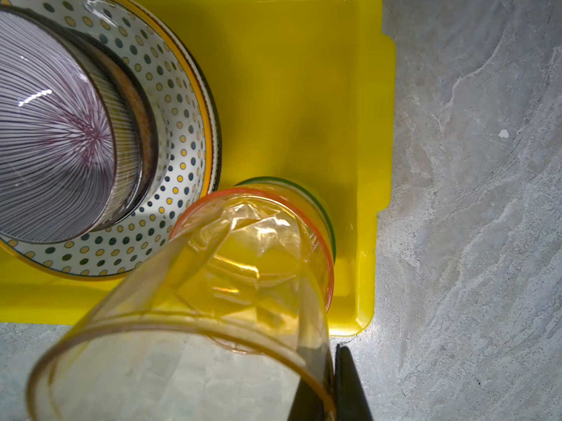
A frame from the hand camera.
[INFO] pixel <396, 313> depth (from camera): 25.2 cm
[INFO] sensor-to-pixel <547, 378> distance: 22.4 cm
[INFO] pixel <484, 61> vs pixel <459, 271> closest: Pixel <484, 61>
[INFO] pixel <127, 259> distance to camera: 24.7 cm
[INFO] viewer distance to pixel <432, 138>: 21.7 cm
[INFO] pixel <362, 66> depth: 13.7 cm
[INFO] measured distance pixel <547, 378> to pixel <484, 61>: 30.1 cm
